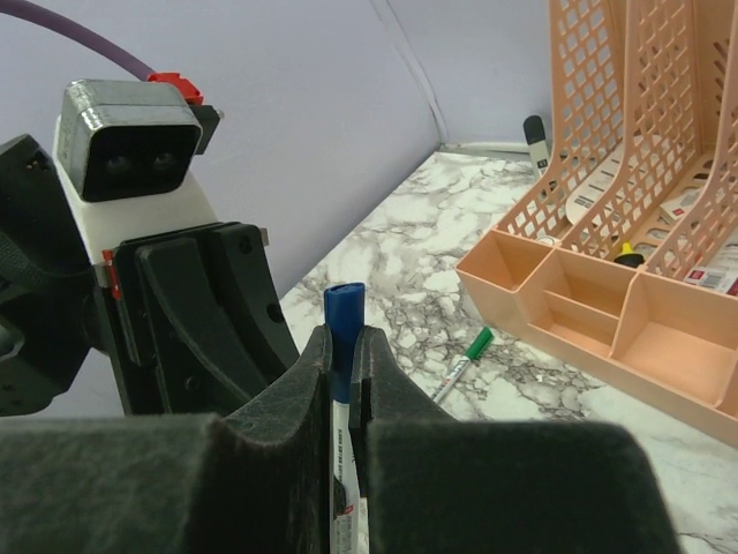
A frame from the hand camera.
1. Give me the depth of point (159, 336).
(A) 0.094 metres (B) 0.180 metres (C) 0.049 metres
(B) 0.180 metres
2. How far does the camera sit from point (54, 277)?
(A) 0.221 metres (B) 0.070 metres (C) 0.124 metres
(A) 0.221 metres
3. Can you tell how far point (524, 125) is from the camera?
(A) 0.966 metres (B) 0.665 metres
(B) 0.665 metres
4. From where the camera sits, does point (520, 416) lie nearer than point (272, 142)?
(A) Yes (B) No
(A) Yes
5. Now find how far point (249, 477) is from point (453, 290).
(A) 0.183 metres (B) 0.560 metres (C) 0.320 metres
(B) 0.560 metres
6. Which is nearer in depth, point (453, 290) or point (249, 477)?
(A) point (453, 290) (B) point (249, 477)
(B) point (249, 477)
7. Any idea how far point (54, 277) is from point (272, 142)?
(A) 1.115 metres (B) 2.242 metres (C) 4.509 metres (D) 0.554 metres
(D) 0.554 metres
